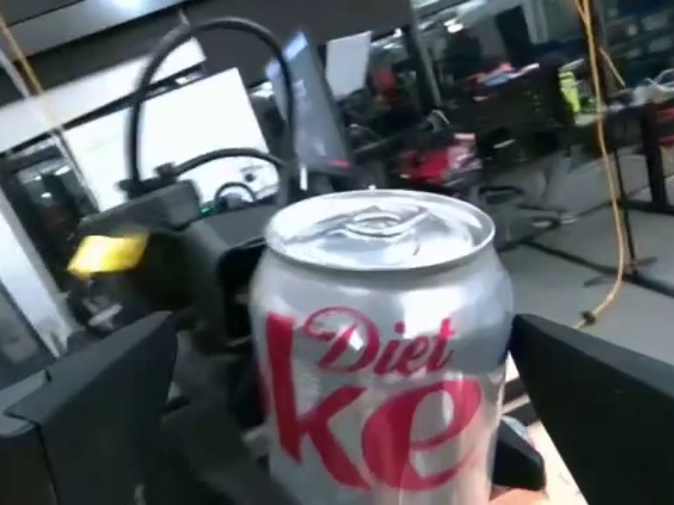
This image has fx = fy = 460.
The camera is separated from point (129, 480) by 8 centimetres.
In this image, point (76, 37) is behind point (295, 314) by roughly 270 centimetres.
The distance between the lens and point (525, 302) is 252 centimetres.
